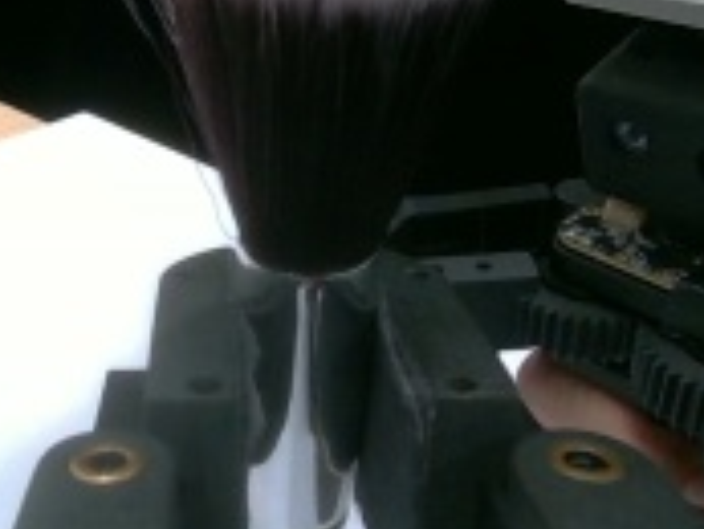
nearest pick (the spot at pixel (111, 79), the spot at pixel (449, 356)) ... the spot at pixel (449, 356)
est. distance the spot at pixel (111, 79) to the spot at pixel (10, 323) ... 1.020 m
distance from camera to the spot at pixel (522, 518) ... 0.070 m
farther object (the spot at pixel (632, 323) | the spot at pixel (10, 323)) ... the spot at pixel (10, 323)
greater camera distance (the spot at pixel (356, 107), the spot at pixel (177, 124)) ... the spot at pixel (177, 124)
